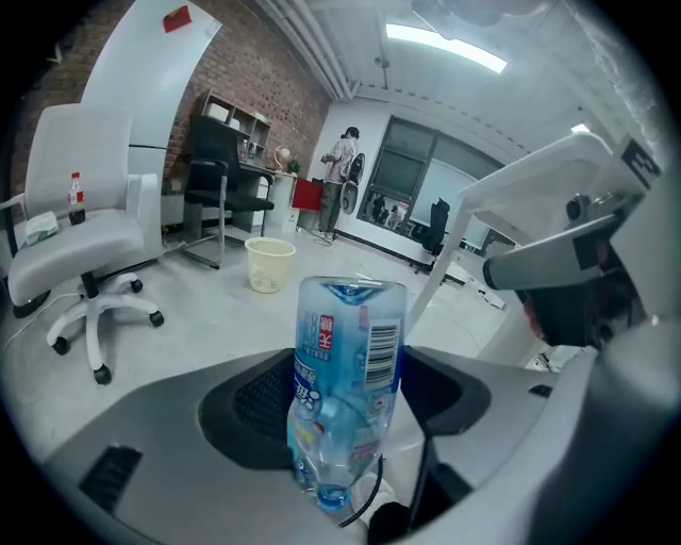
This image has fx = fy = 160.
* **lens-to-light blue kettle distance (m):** light blue kettle not visible
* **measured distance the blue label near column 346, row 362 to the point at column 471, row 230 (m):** 3.60
